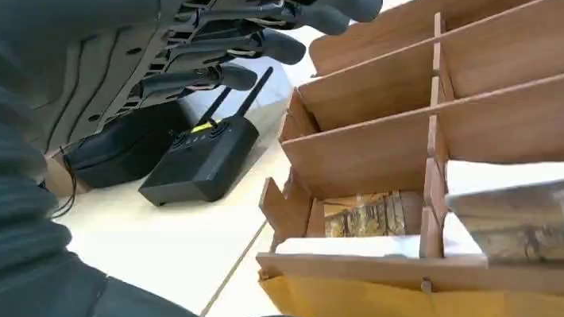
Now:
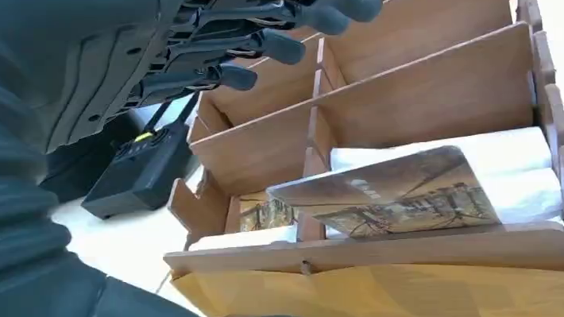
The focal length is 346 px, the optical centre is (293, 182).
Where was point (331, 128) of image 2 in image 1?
[446, 139]
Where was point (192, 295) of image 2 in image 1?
[279, 297]
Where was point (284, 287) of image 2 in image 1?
[389, 301]
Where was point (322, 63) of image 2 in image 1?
[439, 71]
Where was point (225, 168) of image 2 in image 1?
[316, 169]
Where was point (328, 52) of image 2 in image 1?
[443, 58]
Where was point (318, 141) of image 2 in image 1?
[437, 152]
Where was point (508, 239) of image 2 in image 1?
out of view
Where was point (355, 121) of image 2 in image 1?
[476, 133]
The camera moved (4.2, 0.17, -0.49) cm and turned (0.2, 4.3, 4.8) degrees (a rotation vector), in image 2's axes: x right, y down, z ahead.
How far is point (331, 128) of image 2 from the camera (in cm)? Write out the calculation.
In image 1: (446, 139)
Lens distortion: small
With the camera's turn undone = (446, 139) rotated by (-0.2, -4.3, -4.8) degrees = (412, 130)
Parallax in x = 412 - 331 = 81 px
Pixels from centre = 412 - 293 = 119 px
Depth = (focal length * move right - pixels from centre * move ahead) / parallax = (346 * 4.2 - 119 * (-0.49)) / 81 = (1453.2 - (-58.31)) / 81 = 1511.51 / 81 = 18.7 cm
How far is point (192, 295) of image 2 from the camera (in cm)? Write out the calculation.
In image 1: (279, 297)
Lens distortion: small
With the camera's turn undone = (279, 297) rotated by (-0.2, -4.3, -4.8) degrees = (263, 301)
Parallax in x = 263 - 192 = 71 px
Pixels from centre = 263 - 293 = -30 px
Depth = (focal length * move right - pixels from centre * move ahead) / parallax = (346 * 4.2 - (-30) * (-0.49)) / 71 = (1453.2 - 14.7) / 71 = 1438.5 / 71 = 20.3 cm
